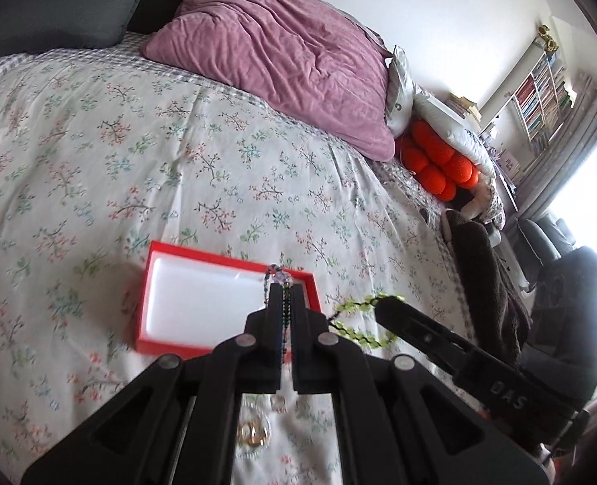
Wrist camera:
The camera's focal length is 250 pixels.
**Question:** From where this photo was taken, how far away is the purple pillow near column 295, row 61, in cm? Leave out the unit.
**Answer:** 53.0

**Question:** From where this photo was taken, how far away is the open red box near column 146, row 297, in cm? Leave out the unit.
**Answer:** 17.4

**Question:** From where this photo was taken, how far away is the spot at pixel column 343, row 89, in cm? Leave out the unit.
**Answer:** 62.5

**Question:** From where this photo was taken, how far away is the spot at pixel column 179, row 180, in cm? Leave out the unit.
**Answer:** 29.9

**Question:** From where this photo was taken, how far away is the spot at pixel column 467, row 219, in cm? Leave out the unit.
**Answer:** 65.0

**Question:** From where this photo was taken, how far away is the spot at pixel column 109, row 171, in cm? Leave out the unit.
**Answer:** 23.9

